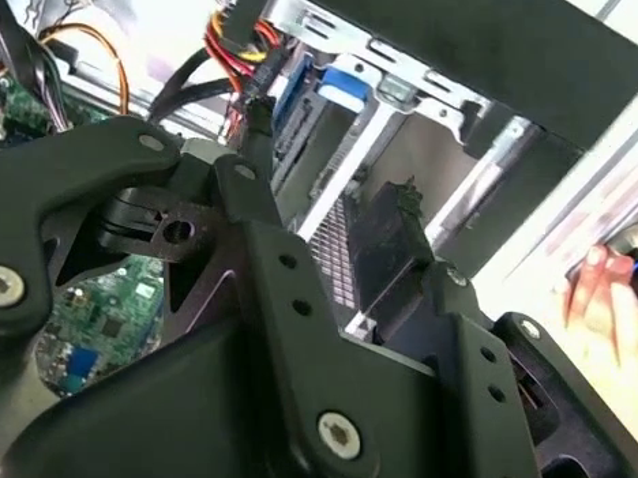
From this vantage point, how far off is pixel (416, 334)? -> Roughly 11.1 cm from the viewpoint.
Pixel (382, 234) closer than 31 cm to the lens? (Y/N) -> Y
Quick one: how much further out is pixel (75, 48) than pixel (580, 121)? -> Roughly 14.5 cm.
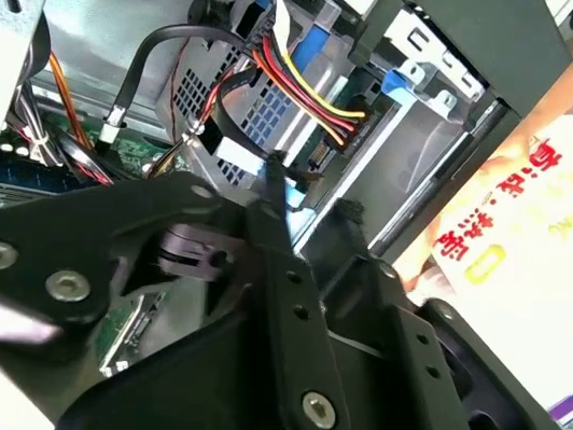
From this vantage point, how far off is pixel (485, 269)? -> Roughly 68.9 cm from the viewpoint.
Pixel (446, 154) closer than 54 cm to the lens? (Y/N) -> Y
